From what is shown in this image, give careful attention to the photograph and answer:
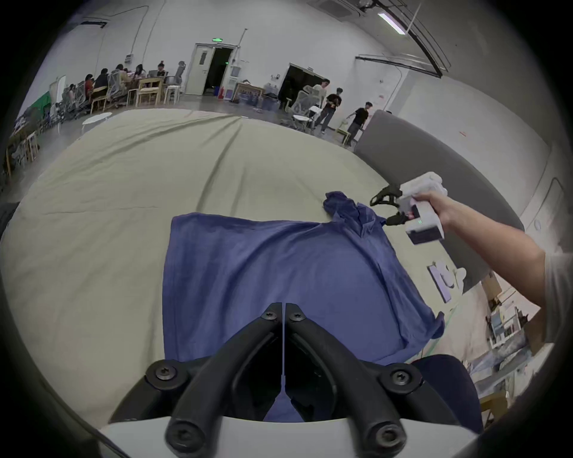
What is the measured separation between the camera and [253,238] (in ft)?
1.004

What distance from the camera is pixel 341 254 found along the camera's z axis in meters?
0.362

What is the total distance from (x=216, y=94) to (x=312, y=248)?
23.613 feet

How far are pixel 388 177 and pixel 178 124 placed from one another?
4.596 ft

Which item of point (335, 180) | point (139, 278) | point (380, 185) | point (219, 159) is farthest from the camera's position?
point (380, 185)

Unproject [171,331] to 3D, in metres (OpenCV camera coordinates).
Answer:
(-0.143, 0.126, 0.154)

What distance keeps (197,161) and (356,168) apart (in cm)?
95.1

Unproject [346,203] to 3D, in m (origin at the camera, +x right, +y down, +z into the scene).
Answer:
(0.165, -0.072, 0.447)

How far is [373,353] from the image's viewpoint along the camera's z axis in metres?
0.222

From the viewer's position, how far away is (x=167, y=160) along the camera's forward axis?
0.378 meters

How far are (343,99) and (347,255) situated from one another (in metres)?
8.261

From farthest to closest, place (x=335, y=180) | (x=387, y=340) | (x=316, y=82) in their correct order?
(x=316, y=82) → (x=335, y=180) → (x=387, y=340)

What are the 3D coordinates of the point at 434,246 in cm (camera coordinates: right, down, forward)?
(78.0, 8.7, 67.2)

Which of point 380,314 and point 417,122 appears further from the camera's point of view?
point 417,122

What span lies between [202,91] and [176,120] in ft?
20.780

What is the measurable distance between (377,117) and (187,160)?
1547mm

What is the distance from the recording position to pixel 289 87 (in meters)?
5.070

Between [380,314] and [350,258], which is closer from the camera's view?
[380,314]

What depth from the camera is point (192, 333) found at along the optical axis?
0.542 ft

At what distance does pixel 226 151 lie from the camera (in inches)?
20.45

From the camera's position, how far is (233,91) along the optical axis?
442.6cm

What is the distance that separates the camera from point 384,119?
109.0 cm

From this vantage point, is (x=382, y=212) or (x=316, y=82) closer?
(x=382, y=212)
